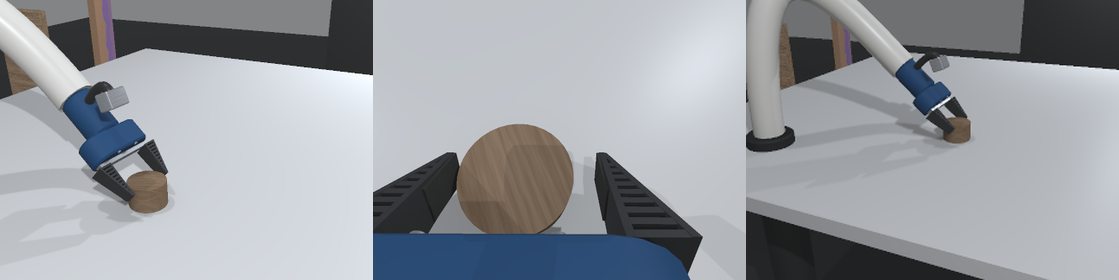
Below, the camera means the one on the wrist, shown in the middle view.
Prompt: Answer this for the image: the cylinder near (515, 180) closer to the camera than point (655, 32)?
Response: Yes

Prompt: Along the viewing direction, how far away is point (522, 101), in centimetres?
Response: About 16.0 cm

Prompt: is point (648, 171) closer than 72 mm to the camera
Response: No

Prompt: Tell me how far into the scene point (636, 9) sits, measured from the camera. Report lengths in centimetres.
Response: About 20.1 cm

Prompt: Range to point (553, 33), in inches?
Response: About 7.4 in

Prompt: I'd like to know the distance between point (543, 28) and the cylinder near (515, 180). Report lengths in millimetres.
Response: About 144 mm

